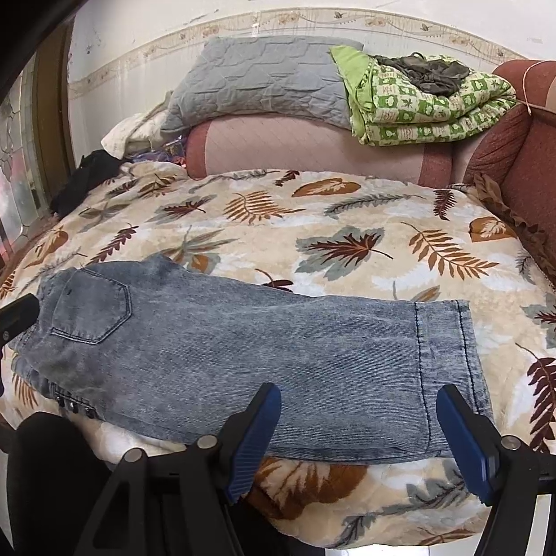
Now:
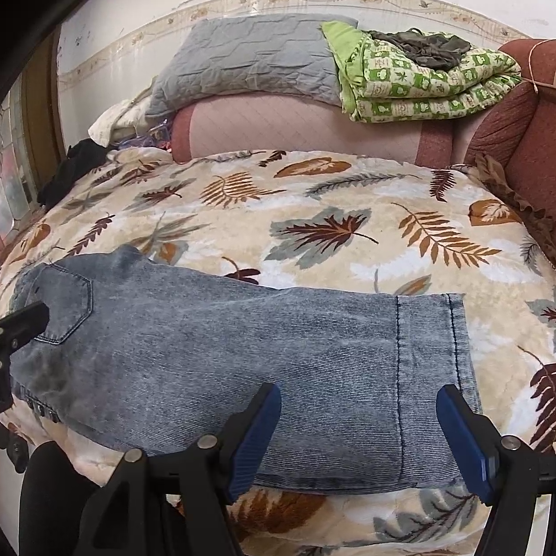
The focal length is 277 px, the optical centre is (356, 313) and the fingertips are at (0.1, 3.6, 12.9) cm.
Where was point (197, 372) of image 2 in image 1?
[249, 365]
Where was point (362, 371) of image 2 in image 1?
[391, 362]
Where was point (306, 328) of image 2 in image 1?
[343, 328]
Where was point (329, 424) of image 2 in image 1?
[368, 405]
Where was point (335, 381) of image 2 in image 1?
[370, 370]
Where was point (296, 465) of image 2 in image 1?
[345, 437]
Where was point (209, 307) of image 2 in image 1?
[253, 311]
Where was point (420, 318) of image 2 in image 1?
[435, 320]
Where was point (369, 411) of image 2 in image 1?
[399, 393]
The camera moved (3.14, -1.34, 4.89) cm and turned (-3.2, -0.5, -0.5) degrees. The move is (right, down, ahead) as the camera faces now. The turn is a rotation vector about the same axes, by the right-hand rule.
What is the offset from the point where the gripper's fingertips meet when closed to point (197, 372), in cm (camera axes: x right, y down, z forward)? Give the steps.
Same point in image 1: (249, 365)
Lens distortion: too large to triangulate
Depth by eye: about 19.2 cm
Right of the camera: about -12.7 cm
Down from the camera: about 4.7 cm
Offset = (right, down, depth) - fingertips = (-12.7, 4.7, 19.2) - (0.1, 3.6, 12.9) = (-12.8, 1.1, 6.3) cm
Would the fingertips close on that exact spot? no
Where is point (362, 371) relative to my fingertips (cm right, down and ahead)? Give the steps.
Same point in image 1: (391, 362)
Lens distortion: small
Corrected for the turn = (391, 362) rotated by (3.2, 0.5, 0.5) degrees = (393, 347)
Shift in x = 393 - 362 = 31 px
Pixels from centre = 393 - 356 = 37 px
Depth = (focal length * move right - pixels from centre * move ahead) / shift = (277 * 3.14 - 37 * 4.89) / 31 = (869.78 - 180.93) / 31 = 688.85 / 31 = 22.2 cm
Right of the camera = (x - centre x) * depth / focal length = (362 - 356) * 22.2 / 277 = 0.5 cm
Down from the camera = (y - centre y) * depth / focal length = (371 - 313) * 22.2 / 277 = 4.6 cm
Offset = (right, down, depth) - fingertips = (0.5, 4.6, 22.2) - (0.1, 3.6, 12.9) = (0.4, 1.0, 9.3) cm
Would the fingertips close on that exact spot? no
